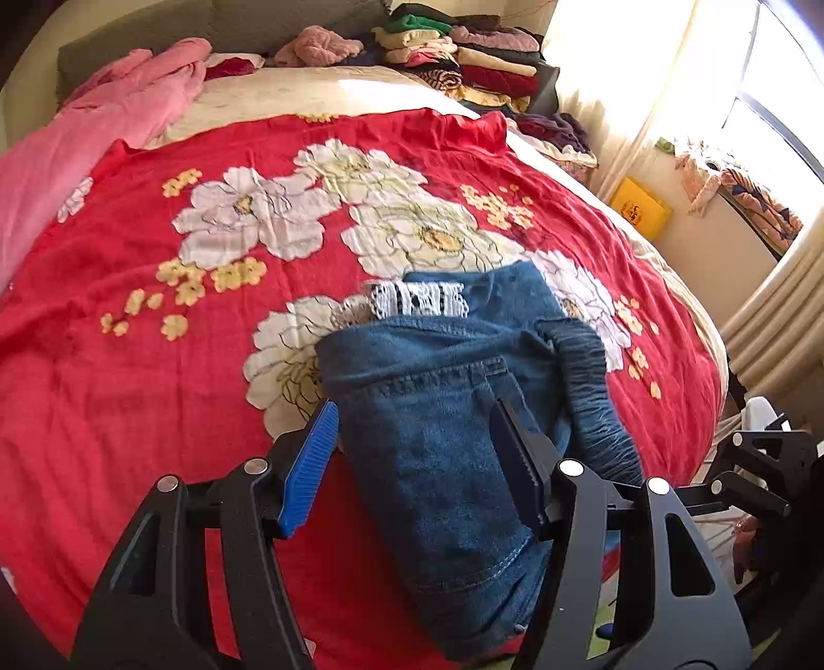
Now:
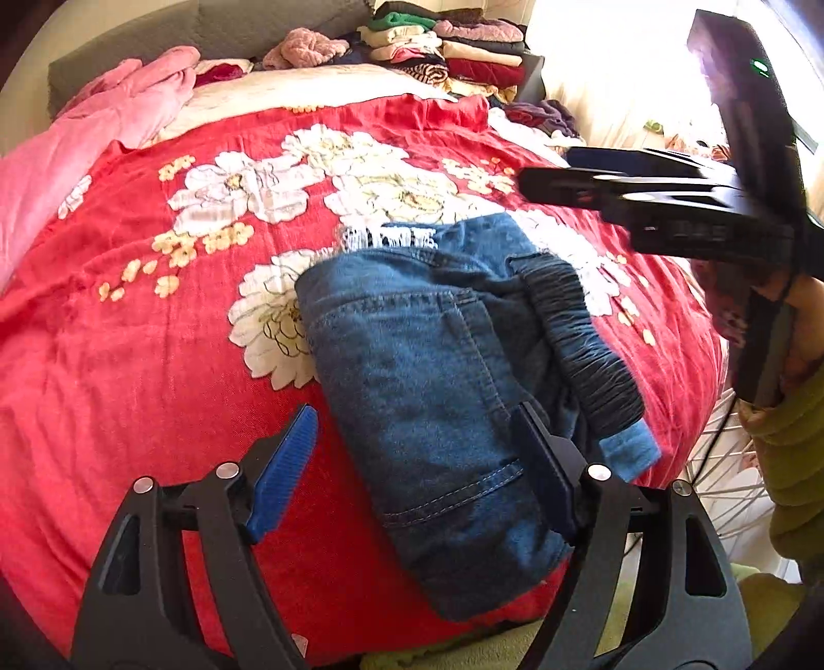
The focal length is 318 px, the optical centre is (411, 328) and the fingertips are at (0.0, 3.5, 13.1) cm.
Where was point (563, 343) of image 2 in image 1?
[582, 415]
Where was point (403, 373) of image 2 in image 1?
[434, 463]
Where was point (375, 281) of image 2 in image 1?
[404, 355]
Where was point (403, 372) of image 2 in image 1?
[434, 461]
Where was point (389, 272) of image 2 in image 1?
[418, 343]
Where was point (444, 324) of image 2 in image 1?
[474, 401]
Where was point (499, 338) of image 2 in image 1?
[531, 413]
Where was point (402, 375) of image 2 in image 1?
[434, 465]
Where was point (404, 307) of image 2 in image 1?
[434, 386]
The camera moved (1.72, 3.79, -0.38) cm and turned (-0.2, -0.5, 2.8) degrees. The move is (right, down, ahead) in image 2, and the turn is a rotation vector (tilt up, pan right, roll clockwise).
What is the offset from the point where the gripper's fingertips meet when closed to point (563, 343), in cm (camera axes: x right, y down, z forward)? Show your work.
In image 1: (582, 415)
Lens distortion: too large to triangulate
Depth by eye ≈ 14.4 cm
Right of the camera ≈ 7.5 cm
Down from the camera ≈ 0.7 cm
From the fingertips = (right, down, depth) - fingertips = (7.5, 0.7, 14.4) - (0.0, 3.5, 13.1) = (7.5, -2.8, 1.3) cm
Is that point where the fingertips would close? no
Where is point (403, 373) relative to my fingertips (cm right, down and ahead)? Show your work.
In image 1: (434, 463)
Lens distortion: too large to triangulate
Depth by eye ≈ 13.1 cm
Right of the camera = (x - centre x) * depth / focal length = (403 - 411) * 13.1 / 318 = -0.3 cm
Down from the camera = (y - centre y) * depth / focal length = (373 - 328) * 13.1 / 318 = 1.9 cm
From the fingertips = (right, down, depth) - fingertips = (-0.3, 1.9, 13.1) - (0.0, 3.5, 13.1) = (-0.3, -1.6, 0.0) cm
Is that point where the fingertips would close? maybe
